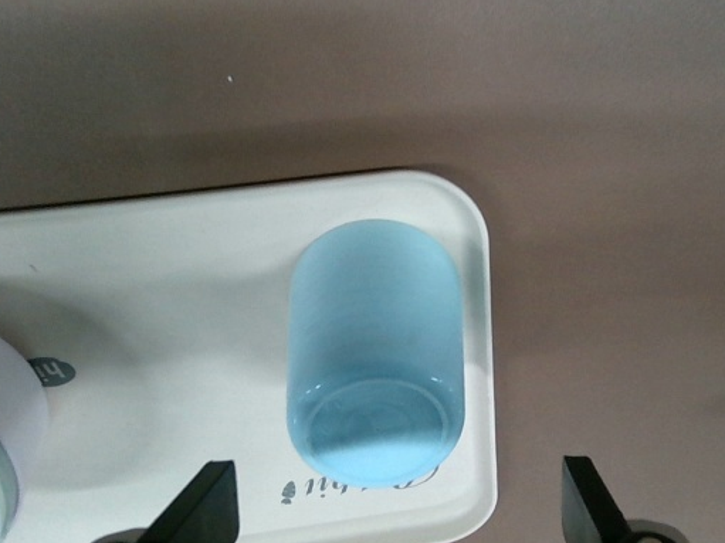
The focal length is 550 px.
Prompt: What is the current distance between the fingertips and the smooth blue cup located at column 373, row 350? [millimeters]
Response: 37 mm

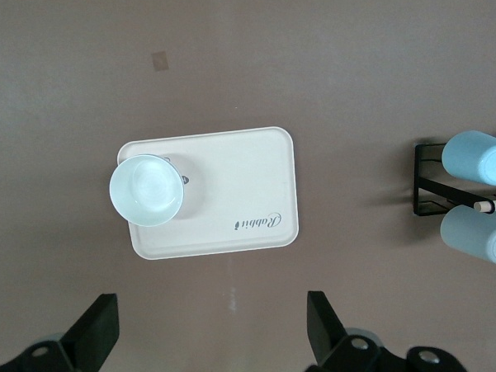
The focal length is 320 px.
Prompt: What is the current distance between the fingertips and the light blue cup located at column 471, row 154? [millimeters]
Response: 440 mm

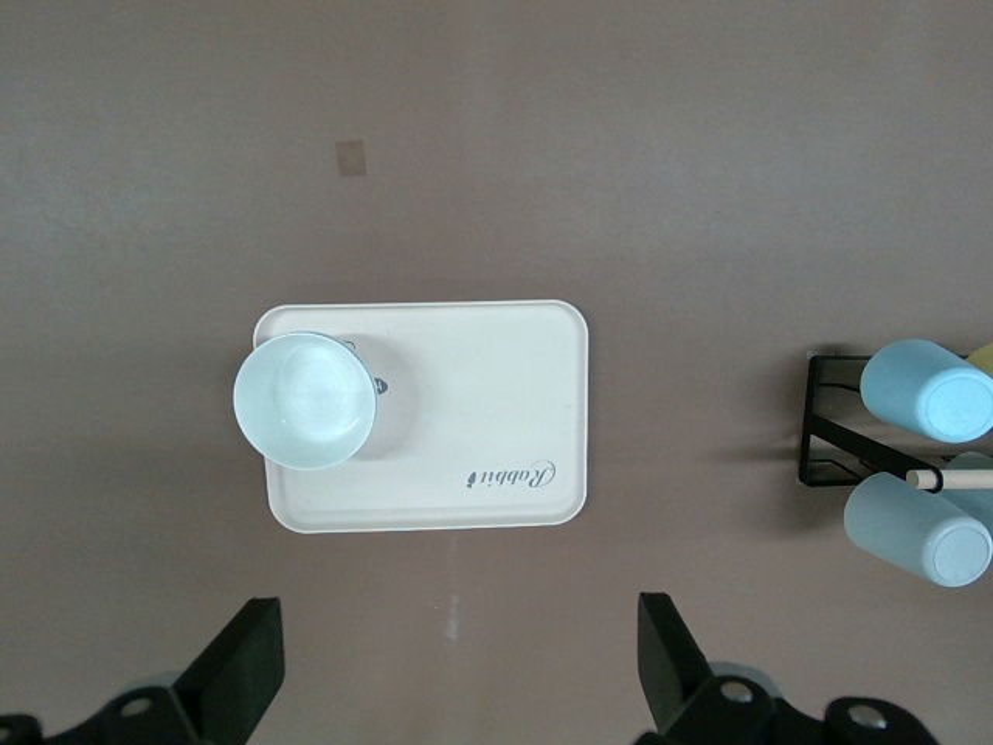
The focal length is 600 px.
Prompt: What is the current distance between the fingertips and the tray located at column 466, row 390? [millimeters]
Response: 411 mm

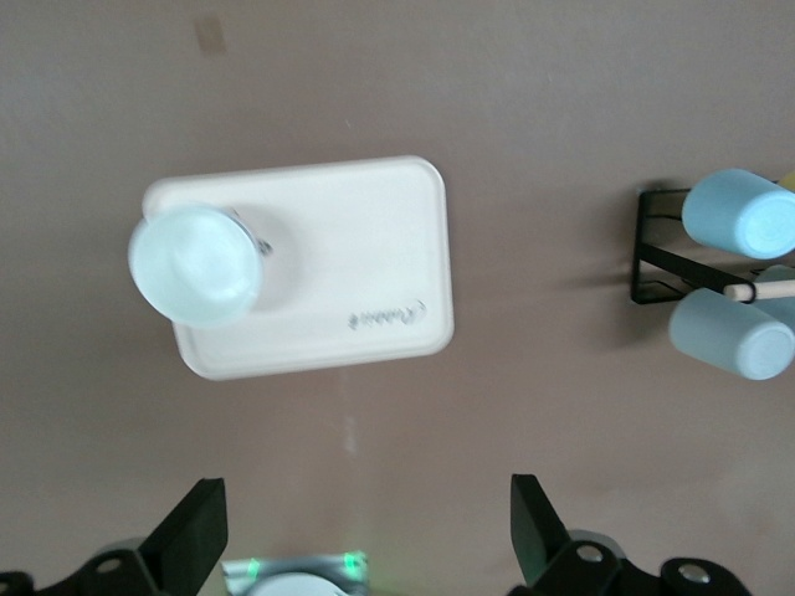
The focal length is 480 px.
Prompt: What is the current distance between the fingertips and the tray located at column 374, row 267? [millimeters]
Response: 381 mm

